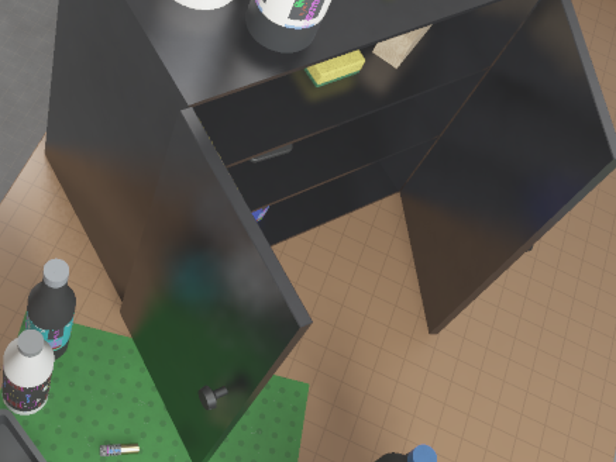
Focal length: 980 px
If I'm looking through this camera, how far away is the bottle at pixel (27,372)? Answer in a sentence. Answer: Looking through the camera, the bottle at pixel (27,372) is about 1.2 metres away.
Give me the depth of the spot at (76,210). Answer in a sentence. Answer: The spot at (76,210) lies at roughly 1.4 metres from the camera.
The spot at (123,250) further away than the spot at (14,164)? Yes or no? Answer: no
Compute the depth of the spot at (296,90) in camera coordinates. Answer in a sentence. Answer: The estimated depth of the spot at (296,90) from the camera is 1.2 metres.
Is it the spot at (210,223) or the spot at (299,89) that's closer to the camera? Answer in a sentence. Answer: Between the spot at (210,223) and the spot at (299,89), the lens is nearest to the spot at (210,223).
How far away from the viewer does the spot at (85,119) sit? Answer in a sentence. Answer: From the viewpoint of this photo, the spot at (85,119) is 1.2 metres away.
From the bottle at pixel (27,372), how far is the spot at (123,250)? Answer in a sentence. Answer: The real-world distance between the bottle at pixel (27,372) and the spot at (123,250) is approximately 0.2 metres.
